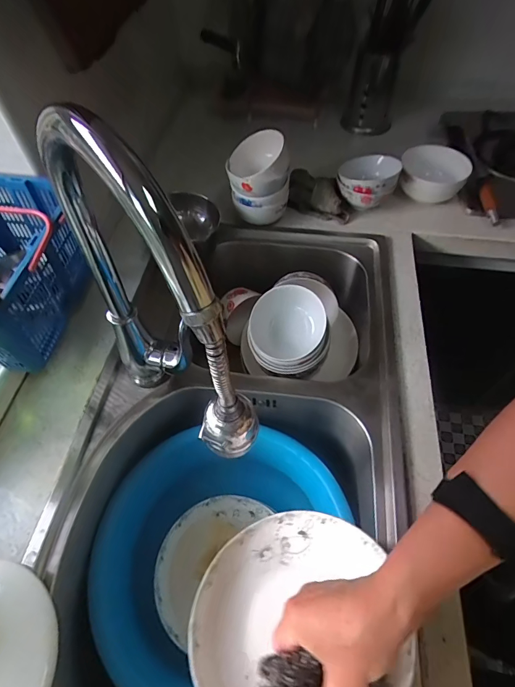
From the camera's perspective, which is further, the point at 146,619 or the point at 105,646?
the point at 146,619

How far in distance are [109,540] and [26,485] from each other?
5.06 inches

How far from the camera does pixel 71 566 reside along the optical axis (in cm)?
44.5

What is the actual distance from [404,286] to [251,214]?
29.9 centimetres

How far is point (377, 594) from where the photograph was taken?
0.273 metres

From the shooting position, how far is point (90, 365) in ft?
1.848

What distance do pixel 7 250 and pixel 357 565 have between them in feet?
2.174

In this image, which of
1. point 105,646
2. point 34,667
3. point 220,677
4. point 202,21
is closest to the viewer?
point 220,677

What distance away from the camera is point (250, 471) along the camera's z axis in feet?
2.073

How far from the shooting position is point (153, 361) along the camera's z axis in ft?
1.657

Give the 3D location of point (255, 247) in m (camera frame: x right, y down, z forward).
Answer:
(-0.003, -0.182, 0.726)

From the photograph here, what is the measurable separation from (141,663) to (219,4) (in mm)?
1038

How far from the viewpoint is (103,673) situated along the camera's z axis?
1.364ft

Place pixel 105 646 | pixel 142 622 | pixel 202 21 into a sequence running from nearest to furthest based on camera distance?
pixel 105 646 < pixel 142 622 < pixel 202 21

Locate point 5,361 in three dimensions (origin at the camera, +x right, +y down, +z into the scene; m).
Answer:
(-0.329, 0.024, 0.498)

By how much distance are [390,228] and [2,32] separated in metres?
0.625

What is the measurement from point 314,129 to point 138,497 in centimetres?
87.4

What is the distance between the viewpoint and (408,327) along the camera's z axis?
1.944ft

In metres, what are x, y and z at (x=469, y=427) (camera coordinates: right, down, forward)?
(0.735, 0.292, 1.325)

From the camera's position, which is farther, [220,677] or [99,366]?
[99,366]

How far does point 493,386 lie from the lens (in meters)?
1.177

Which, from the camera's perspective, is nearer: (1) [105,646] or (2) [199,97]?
(1) [105,646]

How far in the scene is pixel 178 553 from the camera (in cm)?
55.6
